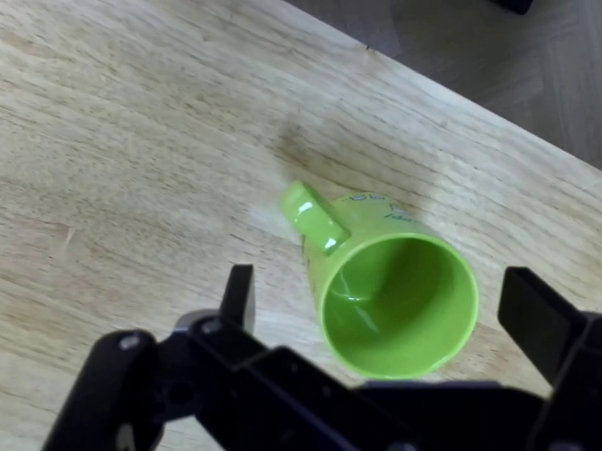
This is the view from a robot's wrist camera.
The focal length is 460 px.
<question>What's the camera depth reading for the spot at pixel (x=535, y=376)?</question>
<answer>14.9 inches</answer>
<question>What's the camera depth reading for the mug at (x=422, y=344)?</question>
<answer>10.5 inches</answer>
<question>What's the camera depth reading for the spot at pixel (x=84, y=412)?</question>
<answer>3.3 inches</answer>
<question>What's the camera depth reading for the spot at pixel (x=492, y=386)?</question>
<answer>3.8 inches</answer>
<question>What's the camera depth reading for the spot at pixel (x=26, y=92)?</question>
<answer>11.0 inches</answer>
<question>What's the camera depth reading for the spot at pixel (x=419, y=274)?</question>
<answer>12.0 inches</answer>
